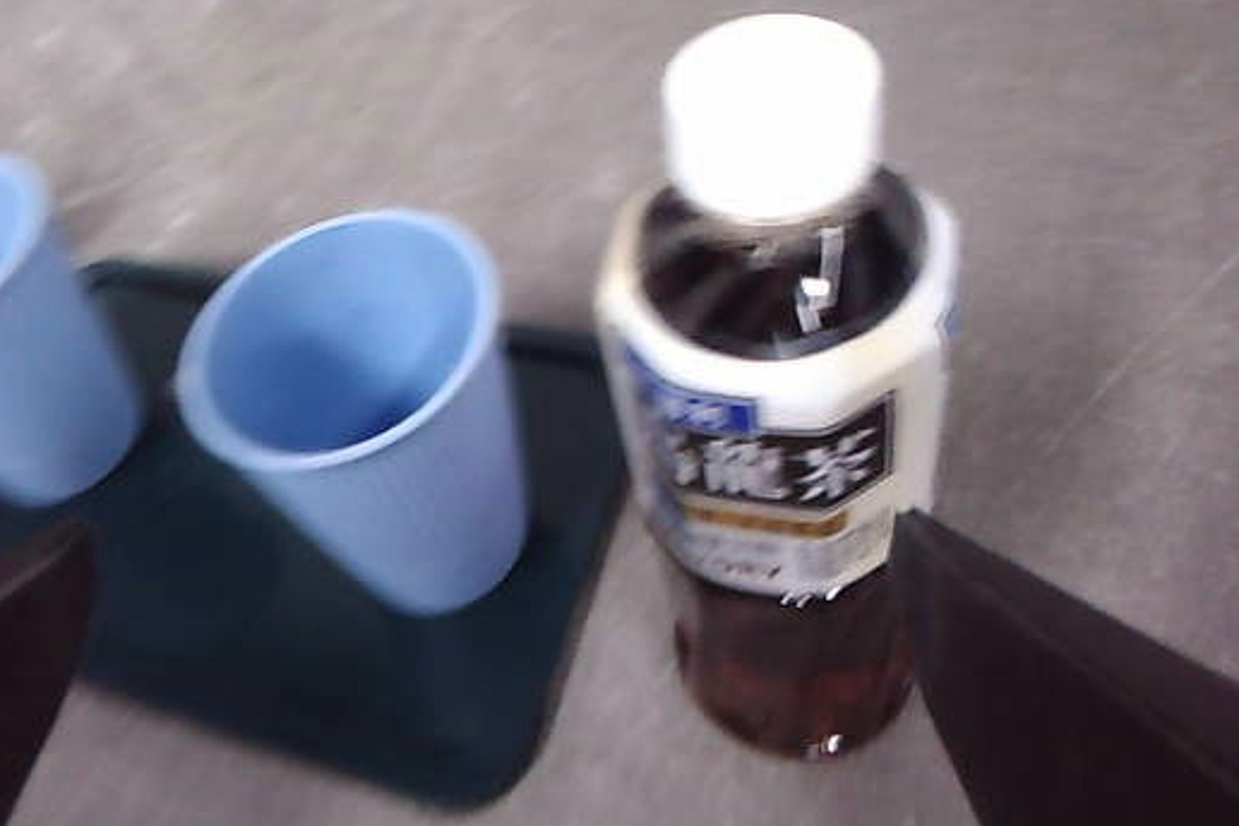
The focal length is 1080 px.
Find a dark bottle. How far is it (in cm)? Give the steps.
Position in the image: (783, 416)
Edge pixels: (606, 368), (945, 401)
Apparent size = sqrt((945 - 606)**2 + (401 - 368)**2) = 341 px
Real size ~ 6.1 cm
Depth = focal length * real size / apparent size = 1080 * 6.1 / 341 = 19.3 cm
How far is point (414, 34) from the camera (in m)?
0.537
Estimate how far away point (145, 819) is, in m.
0.315
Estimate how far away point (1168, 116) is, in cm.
40.1
